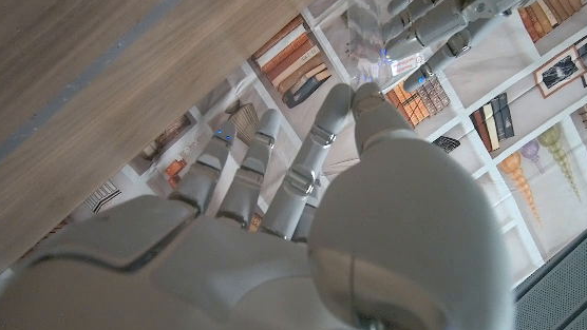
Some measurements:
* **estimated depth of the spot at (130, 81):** 12 inches
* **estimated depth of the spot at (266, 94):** 21 inches
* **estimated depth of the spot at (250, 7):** 15 inches
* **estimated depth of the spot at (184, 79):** 16 inches
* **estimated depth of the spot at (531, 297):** 42 inches
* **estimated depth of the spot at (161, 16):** 10 inches
